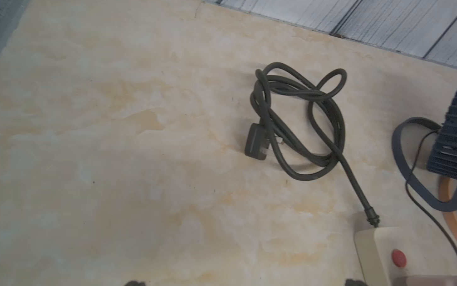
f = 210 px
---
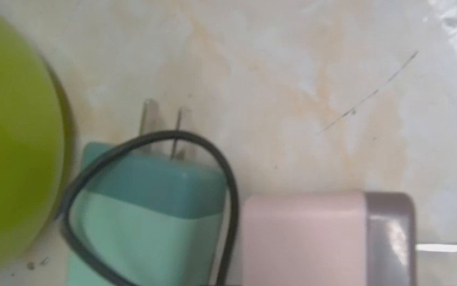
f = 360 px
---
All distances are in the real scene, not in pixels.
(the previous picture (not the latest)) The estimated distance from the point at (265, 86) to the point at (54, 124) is 21.6 cm.
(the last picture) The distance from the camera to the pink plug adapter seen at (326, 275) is 8.7 cm.
